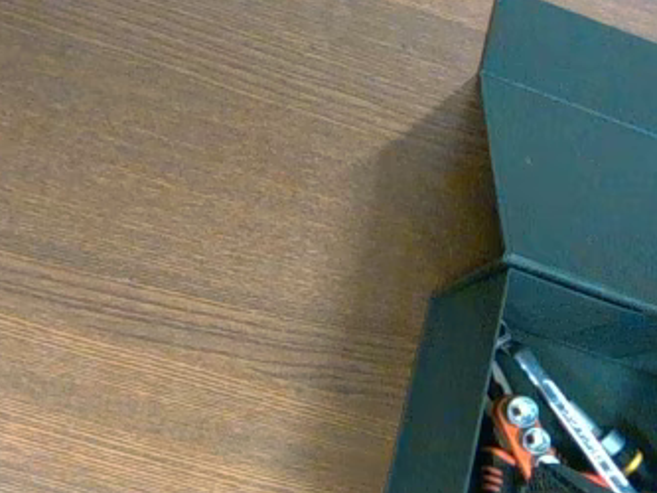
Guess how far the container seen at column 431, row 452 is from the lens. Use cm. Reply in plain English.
Looks like 33.3 cm.
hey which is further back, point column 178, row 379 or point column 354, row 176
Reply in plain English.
Point column 354, row 176 is the more distant one.
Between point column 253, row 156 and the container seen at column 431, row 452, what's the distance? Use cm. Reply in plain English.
I get 20.2 cm.
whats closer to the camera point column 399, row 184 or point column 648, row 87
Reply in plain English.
That would be point column 399, row 184.
